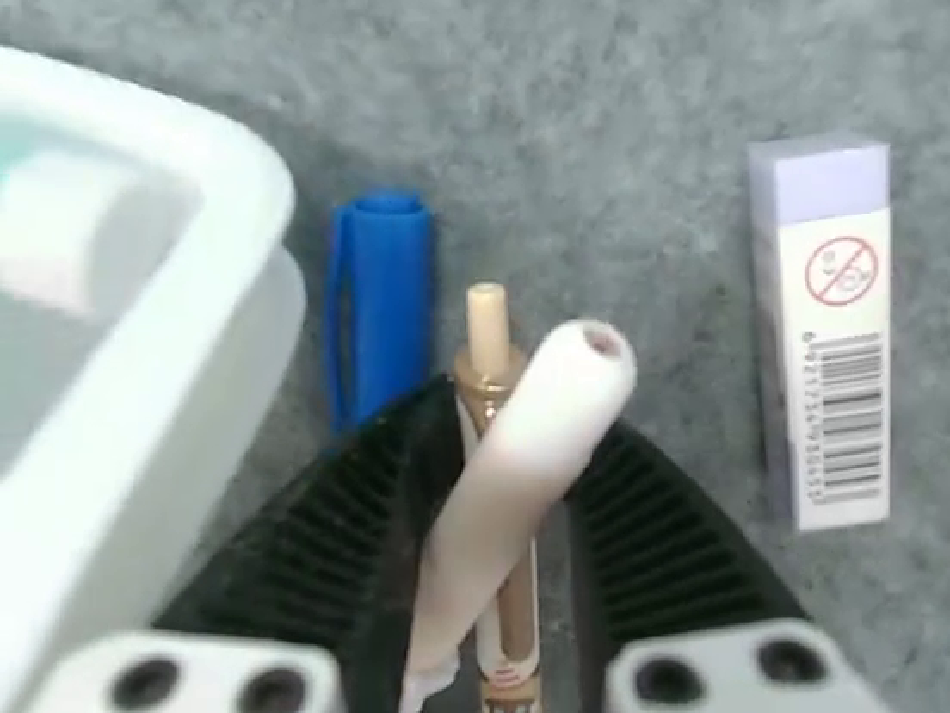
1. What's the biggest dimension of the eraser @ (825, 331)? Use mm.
Around 60 millimetres, longest side.
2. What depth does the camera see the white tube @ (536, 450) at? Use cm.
Maybe 10.0 centimetres.
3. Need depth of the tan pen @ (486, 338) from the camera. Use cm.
11.7 centimetres or so.
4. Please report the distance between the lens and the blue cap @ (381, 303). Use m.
0.117 metres from the camera.
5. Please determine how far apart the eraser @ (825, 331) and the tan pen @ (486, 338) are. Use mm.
Close to 49 millimetres.
